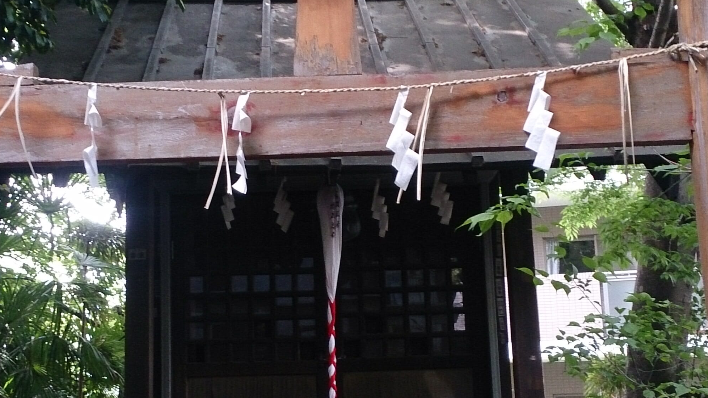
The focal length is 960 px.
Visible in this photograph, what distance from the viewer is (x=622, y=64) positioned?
3.90 m

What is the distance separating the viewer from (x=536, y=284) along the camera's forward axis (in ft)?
20.0

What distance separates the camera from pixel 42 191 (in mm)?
12135

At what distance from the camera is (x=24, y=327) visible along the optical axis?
9419 millimetres

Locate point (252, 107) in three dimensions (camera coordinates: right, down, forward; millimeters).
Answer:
(-421, -376, 3950)

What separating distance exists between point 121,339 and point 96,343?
46.7 inches

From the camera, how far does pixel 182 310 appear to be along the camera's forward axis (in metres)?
7.80

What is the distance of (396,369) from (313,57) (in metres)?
4.21

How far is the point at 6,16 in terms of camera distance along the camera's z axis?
22.1 feet

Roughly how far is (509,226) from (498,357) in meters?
1.10

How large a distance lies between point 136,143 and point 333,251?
8.57 ft

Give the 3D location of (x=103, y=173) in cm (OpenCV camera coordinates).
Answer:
(-203, -21, 771)

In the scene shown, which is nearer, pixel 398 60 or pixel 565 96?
pixel 565 96

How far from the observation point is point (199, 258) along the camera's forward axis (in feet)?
25.9

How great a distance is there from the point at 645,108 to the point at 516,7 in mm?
4387

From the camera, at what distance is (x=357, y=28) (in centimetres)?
763

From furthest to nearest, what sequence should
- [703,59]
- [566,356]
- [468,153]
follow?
[566,356] > [468,153] > [703,59]

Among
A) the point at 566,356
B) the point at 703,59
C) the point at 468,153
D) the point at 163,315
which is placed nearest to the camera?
the point at 703,59

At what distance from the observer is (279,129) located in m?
3.94

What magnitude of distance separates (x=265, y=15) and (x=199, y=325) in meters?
2.60

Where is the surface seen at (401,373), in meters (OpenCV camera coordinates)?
(0.38, 1.41, 7.76)

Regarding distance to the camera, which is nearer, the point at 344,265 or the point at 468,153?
the point at 468,153

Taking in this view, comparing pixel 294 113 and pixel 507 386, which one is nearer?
pixel 294 113
